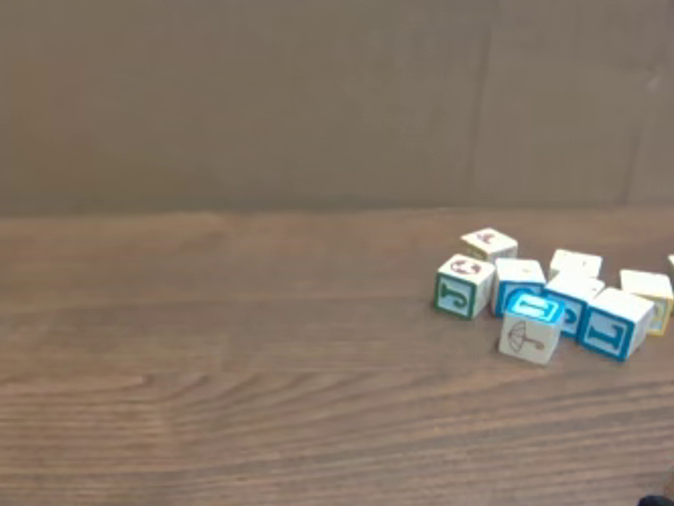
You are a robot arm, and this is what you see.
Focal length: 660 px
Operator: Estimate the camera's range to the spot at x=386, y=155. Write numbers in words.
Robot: sixty-one centimetres
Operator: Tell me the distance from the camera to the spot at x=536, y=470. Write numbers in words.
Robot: thirty-three centimetres
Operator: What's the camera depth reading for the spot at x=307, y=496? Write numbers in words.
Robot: thirty centimetres
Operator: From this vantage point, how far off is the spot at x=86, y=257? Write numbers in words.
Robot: fifty-two centimetres
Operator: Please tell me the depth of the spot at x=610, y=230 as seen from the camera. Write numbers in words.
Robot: fifty-nine centimetres
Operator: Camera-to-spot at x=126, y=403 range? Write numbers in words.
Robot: thirty-six centimetres
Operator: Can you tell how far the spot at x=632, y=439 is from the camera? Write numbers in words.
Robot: thirty-five centimetres
